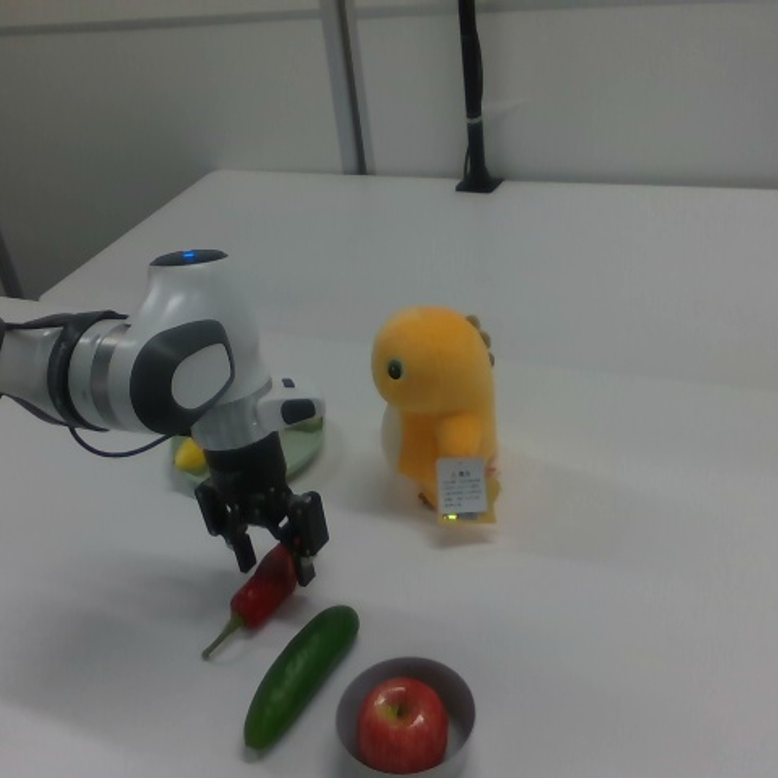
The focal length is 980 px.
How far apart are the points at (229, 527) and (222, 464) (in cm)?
10.1
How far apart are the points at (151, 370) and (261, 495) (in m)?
0.217
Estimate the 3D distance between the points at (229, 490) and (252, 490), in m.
0.022
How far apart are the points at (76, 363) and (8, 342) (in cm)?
5.7
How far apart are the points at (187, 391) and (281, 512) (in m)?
0.200
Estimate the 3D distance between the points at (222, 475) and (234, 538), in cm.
10.9
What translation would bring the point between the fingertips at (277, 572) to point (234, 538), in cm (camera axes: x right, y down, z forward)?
-4.5, -3.6, -0.6
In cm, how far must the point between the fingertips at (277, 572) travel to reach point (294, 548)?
6.6
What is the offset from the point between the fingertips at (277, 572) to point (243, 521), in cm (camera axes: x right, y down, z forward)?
-3.2, -5.8, -3.0
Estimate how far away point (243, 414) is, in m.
0.893
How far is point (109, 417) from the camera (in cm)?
81.4
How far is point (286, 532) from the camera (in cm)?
96.1
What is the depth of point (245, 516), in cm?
98.1
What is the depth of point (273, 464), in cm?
93.5
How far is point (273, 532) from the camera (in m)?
0.960
